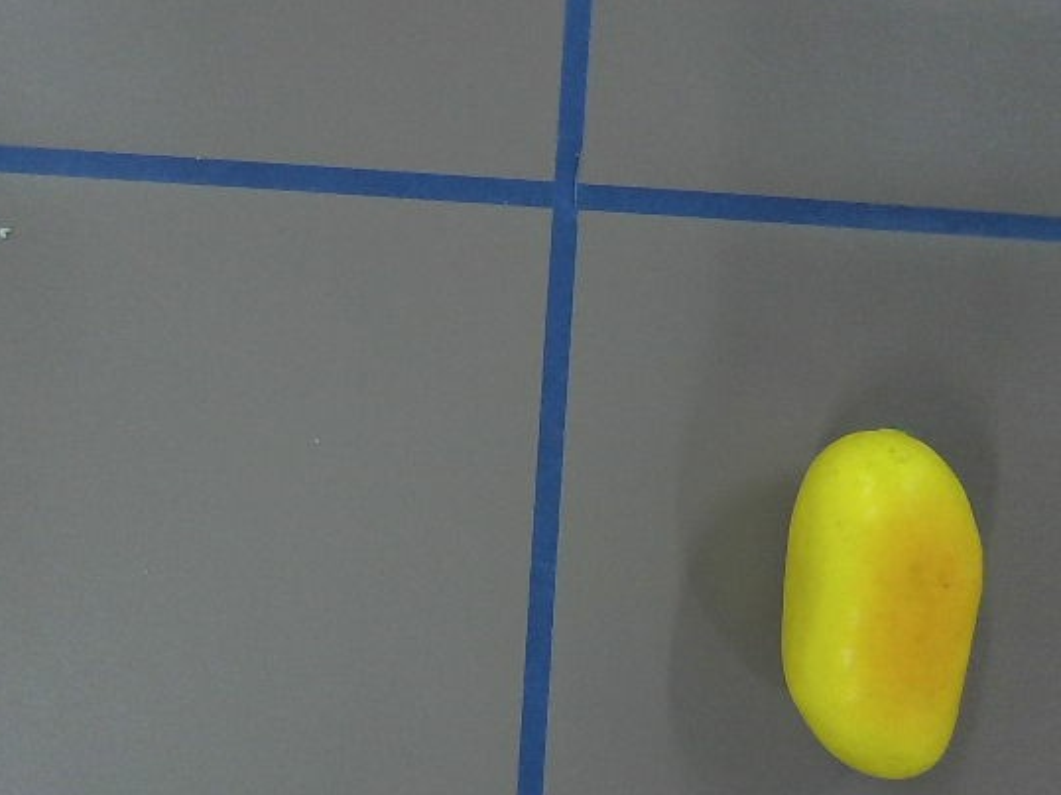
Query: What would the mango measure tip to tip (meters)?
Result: 0.113 m.
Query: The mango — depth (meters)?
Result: 0.293 m.
